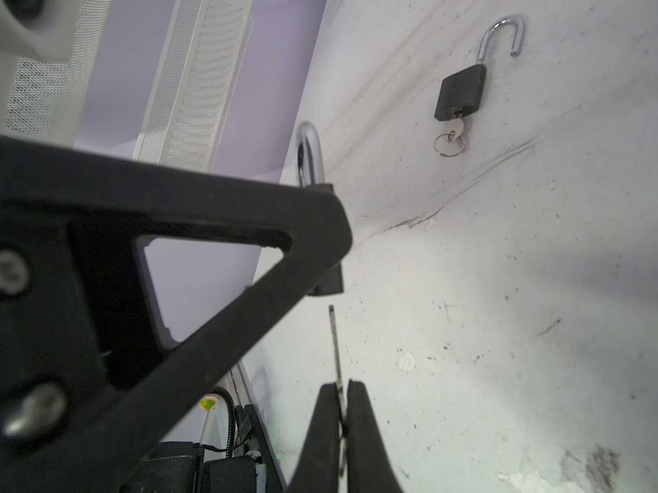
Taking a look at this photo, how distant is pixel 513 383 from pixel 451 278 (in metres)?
0.062

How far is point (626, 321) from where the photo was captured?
0.106 meters

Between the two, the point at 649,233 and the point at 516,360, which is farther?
the point at 516,360

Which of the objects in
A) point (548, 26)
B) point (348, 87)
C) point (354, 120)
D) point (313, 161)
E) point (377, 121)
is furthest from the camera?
point (348, 87)

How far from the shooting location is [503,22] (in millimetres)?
179

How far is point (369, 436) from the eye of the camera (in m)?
0.070

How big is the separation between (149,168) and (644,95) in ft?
0.618

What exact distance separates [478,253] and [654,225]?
72 millimetres

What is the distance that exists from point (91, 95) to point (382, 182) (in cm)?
47.0

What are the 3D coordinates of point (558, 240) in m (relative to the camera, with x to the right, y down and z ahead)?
(0.112, -0.003, 0.131)

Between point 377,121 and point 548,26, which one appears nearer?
point 548,26

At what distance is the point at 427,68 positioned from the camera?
0.238m

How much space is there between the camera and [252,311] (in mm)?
61

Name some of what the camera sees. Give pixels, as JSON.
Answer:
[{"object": "key", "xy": [336, 345]}, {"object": "ring", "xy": [436, 145]}]

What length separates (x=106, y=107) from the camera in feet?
1.450

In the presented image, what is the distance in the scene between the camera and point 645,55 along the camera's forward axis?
0.115 m

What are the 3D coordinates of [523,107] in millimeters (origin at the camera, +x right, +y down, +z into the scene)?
(116, -78, 158)

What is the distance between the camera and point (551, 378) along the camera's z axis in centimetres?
12.3
